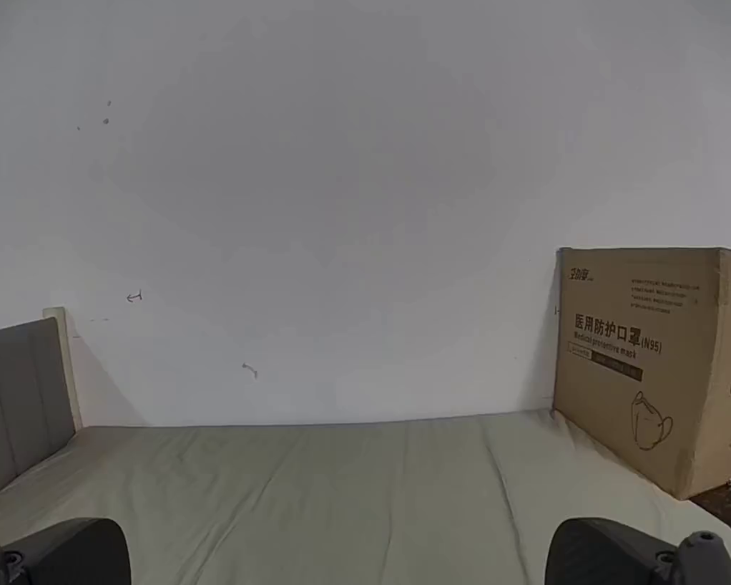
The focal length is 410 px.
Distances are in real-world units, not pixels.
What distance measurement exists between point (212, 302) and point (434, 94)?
87.0 cm

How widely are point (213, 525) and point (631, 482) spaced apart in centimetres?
84.8

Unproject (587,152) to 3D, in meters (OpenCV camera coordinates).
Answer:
(0.709, -0.459, 1.146)

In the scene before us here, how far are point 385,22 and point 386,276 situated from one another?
77.3 centimetres

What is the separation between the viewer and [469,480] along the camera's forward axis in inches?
30.16

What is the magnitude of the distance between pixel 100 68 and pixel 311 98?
0.70 m

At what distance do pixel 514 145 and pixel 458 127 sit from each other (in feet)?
0.59

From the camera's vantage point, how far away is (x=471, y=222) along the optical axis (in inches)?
44.61

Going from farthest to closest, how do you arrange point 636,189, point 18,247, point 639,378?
point 636,189 → point 18,247 → point 639,378

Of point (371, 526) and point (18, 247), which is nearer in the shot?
point (371, 526)

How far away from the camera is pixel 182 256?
1059mm

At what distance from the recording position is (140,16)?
98.8 cm

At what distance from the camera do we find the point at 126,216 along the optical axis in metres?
1.03

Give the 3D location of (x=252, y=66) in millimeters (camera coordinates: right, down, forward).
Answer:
(-310, -660, 1041)

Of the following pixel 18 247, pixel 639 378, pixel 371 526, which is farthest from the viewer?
pixel 18 247

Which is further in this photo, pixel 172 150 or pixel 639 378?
pixel 172 150

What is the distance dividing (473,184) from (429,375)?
1.847ft

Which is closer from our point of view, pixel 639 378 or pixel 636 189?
pixel 639 378

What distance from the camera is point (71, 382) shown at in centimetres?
101.2

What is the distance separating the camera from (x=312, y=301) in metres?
1.10

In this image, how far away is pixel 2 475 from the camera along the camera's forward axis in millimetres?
617

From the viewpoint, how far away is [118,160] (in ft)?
3.35

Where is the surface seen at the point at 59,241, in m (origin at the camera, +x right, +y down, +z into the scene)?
(-0.932, -0.183, 1.013)
